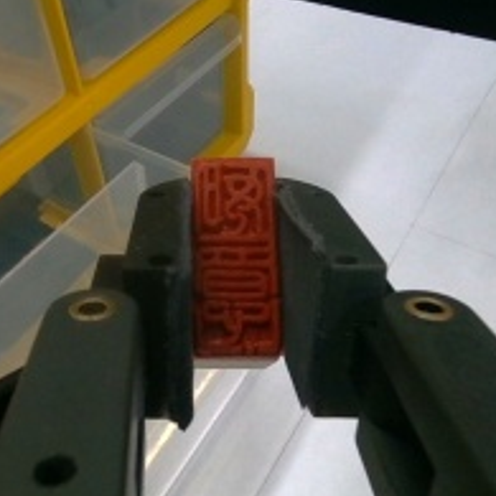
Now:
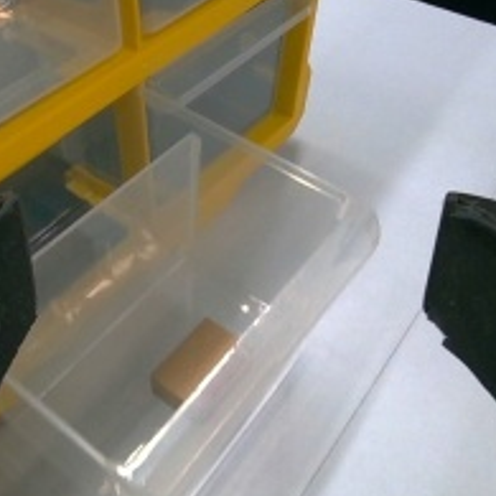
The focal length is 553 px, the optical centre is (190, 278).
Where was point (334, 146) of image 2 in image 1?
[285, 156]
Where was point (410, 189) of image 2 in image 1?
[357, 189]
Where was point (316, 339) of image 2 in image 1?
hidden
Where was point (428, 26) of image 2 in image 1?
[369, 36]
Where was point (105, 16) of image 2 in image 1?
[48, 70]
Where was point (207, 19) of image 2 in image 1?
[142, 60]
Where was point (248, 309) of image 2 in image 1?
hidden
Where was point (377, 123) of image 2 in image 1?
[325, 131]
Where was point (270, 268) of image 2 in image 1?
hidden
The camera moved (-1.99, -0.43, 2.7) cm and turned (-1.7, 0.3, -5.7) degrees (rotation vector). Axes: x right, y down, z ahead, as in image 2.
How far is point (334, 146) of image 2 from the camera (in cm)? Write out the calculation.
In image 1: (285, 156)
Lens distortion: small
Without the rotation = (285, 156) rotated by (1.7, -0.3, 5.7) degrees = (295, 149)
Shift in x = 295 - 334 = -39 px
Pixels from centre = 295 - 190 = 105 px
Depth = (focal length * move right - pixels from centre * move ahead) / shift = (553 * (-1.99) - 105 * 2.7) / (-39) = (-1100.47 - 283.5) / (-39) = -1383.97 / (-39) = 35.5 cm
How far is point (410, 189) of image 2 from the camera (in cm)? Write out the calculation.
In image 1: (357, 189)
Lens distortion: small
Without the rotation = (357, 189) rotated by (1.7, -0.3, 5.7) degrees = (363, 189)
Shift in x = 363 - 410 = -47 px
Pixels from centre = 363 - 190 = 173 px
Depth = (focal length * move right - pixels from centre * move ahead) / shift = (553 * (-1.99) - 173 * 2.7) / (-47) = (-1100.47 - 467.1) / (-47) = -1567.57 / (-47) = 33.4 cm
